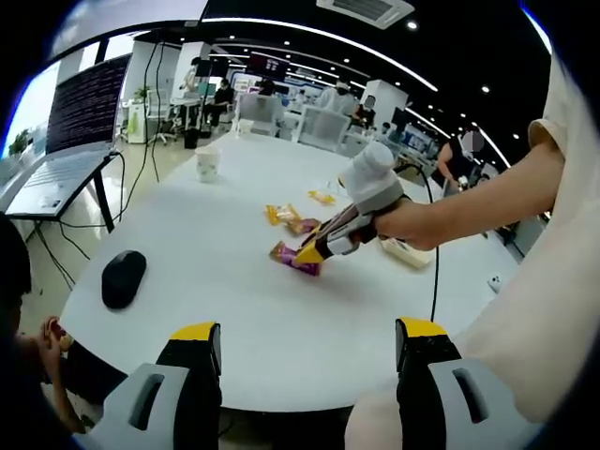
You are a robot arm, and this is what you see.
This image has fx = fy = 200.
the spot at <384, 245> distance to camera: 45.6cm
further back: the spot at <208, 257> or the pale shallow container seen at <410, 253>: the pale shallow container seen at <410, 253>
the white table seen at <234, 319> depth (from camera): 23.1cm
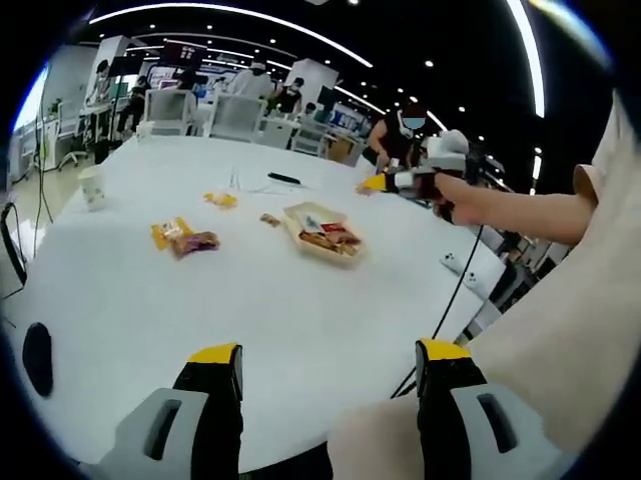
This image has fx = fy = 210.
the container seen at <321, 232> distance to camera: 49.4cm
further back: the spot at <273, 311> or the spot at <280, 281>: the spot at <280, 281>
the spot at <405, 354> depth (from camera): 31.1cm
